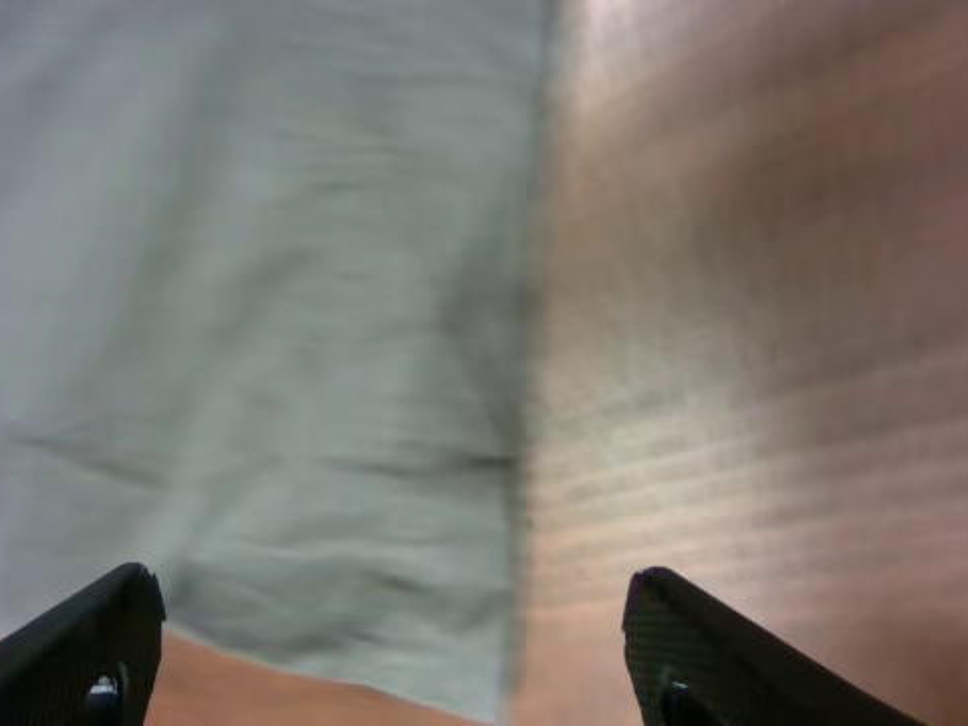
From the end effector fingertips to the grey cloth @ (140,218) it is 16 centimetres.
